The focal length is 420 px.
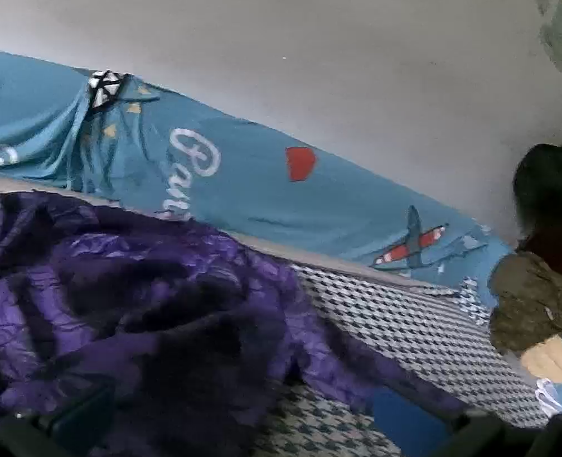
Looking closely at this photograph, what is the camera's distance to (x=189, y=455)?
0.252 m

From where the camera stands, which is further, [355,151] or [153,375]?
[355,151]

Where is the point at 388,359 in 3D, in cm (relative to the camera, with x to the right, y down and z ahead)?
(15.2, 17.7, 54.7)

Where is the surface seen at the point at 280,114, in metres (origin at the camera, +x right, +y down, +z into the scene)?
(0.002, -0.200, 0.711)

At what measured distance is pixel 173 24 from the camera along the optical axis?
0.577 meters

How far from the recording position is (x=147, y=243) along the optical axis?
1.566 ft

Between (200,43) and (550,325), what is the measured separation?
0.815m

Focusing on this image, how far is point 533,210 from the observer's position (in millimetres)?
905

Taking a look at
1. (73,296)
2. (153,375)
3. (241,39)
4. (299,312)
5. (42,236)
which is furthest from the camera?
(241,39)

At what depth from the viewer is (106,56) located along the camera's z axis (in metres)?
0.562

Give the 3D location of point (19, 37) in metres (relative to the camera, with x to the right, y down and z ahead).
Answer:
(-0.379, -0.306, 0.492)

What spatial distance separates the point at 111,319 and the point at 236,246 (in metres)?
0.261

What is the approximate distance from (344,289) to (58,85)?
533 millimetres

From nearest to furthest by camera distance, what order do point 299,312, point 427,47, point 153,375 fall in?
point 153,375 < point 299,312 < point 427,47

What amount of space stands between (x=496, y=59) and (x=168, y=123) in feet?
2.380

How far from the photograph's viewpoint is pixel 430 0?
0.687 m

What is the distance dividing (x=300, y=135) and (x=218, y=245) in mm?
287

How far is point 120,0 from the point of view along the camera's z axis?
52.8 cm

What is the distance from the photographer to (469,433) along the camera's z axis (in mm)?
78

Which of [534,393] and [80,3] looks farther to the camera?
[534,393]

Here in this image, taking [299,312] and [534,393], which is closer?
[299,312]

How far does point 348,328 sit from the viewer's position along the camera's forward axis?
57.7 centimetres

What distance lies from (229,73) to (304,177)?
0.210 metres
